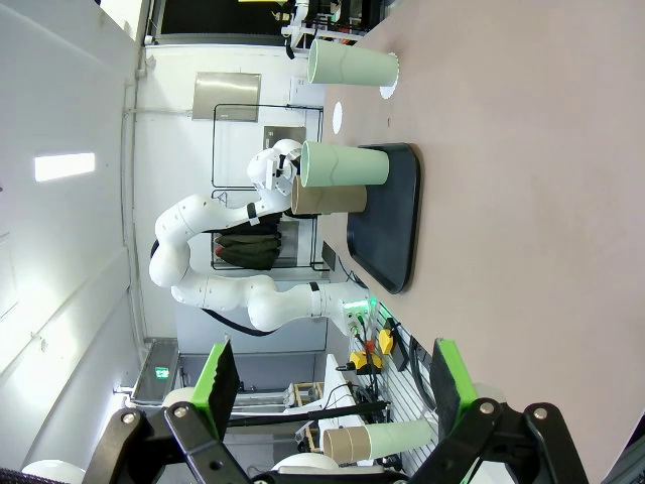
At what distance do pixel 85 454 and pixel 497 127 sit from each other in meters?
3.51

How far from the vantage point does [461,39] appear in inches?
16.33

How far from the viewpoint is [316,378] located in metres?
5.29

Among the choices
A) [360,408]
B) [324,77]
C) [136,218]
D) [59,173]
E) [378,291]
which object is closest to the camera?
[324,77]

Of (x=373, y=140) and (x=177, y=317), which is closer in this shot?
(x=373, y=140)

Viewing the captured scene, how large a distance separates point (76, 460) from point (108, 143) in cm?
299.6

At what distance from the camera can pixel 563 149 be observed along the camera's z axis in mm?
276

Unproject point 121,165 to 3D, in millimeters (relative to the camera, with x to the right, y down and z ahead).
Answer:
(-2304, -1009, 3605)

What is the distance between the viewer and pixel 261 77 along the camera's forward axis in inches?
159.21

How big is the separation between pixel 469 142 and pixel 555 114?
0.15m

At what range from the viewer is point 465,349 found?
0.44 meters

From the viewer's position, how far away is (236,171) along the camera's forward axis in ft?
13.96

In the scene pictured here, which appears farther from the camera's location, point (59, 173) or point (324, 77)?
point (59, 173)

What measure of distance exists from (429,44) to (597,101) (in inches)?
13.38

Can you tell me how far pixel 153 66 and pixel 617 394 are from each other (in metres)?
4.84

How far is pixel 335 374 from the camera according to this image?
138.2cm

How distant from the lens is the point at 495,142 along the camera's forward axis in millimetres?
374

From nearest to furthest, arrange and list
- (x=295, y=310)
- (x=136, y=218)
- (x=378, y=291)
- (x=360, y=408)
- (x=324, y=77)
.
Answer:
(x=324, y=77)
(x=378, y=291)
(x=360, y=408)
(x=295, y=310)
(x=136, y=218)

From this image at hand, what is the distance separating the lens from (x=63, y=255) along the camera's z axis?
235.2cm

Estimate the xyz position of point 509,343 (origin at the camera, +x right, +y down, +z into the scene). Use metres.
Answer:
(0.202, 0.097, 0.356)

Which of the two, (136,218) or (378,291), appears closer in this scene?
(378,291)

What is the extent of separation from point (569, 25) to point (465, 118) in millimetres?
202

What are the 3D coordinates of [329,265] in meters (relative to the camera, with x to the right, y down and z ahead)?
(0.055, 0.137, 4.630)
